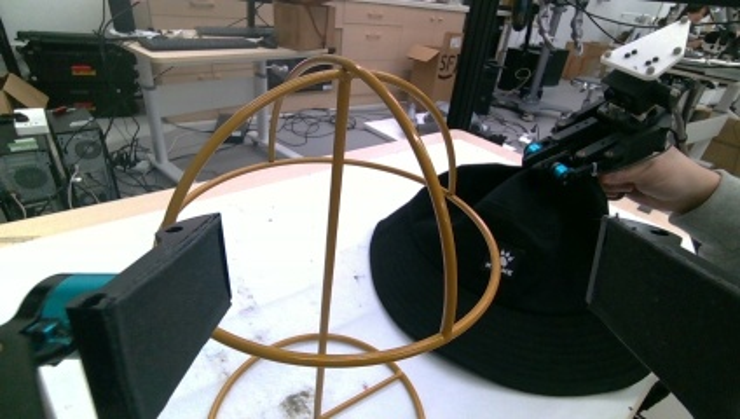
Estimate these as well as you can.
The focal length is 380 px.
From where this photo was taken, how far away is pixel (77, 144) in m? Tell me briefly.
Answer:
Somewhere near 1.43 meters.
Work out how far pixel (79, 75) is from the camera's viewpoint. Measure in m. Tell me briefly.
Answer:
2.19 meters.
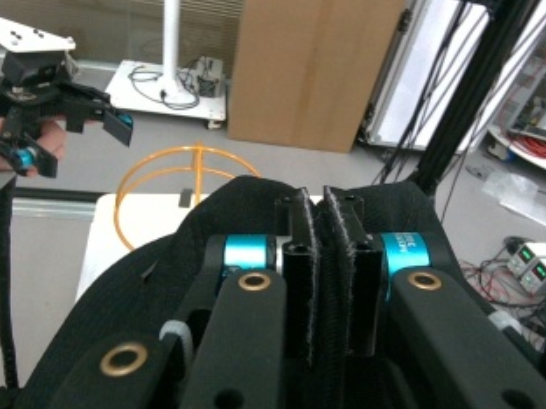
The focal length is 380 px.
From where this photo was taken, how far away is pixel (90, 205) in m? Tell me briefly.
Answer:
Somewhere near 1.49 meters.
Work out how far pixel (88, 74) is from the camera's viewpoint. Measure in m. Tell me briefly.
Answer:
2.42 meters.
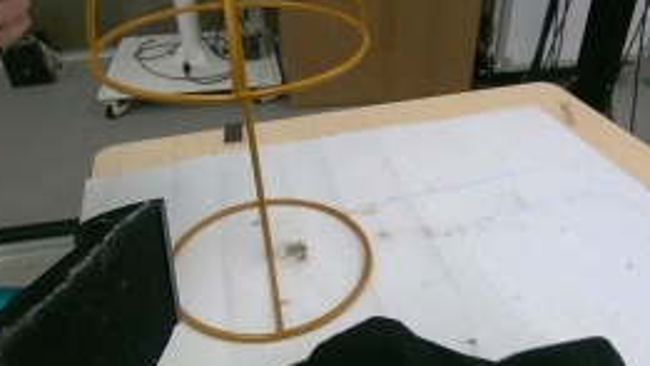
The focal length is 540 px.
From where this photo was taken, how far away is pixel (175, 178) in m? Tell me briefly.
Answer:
Somewhere near 0.54 meters.
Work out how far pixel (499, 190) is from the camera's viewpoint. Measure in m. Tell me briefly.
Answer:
0.50 meters.
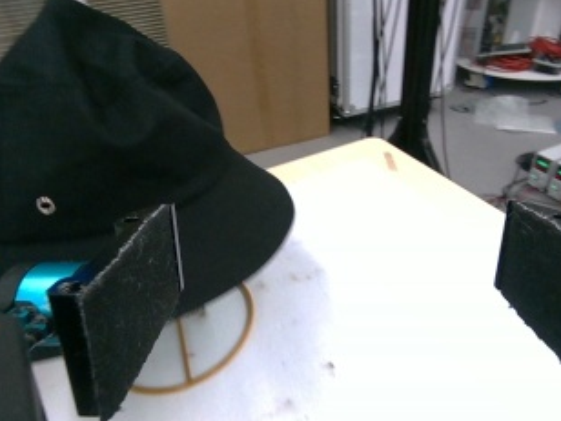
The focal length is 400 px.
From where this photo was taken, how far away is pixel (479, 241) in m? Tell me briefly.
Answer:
Somewhere near 0.47 meters.
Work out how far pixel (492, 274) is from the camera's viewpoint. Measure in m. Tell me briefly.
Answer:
0.43 meters.
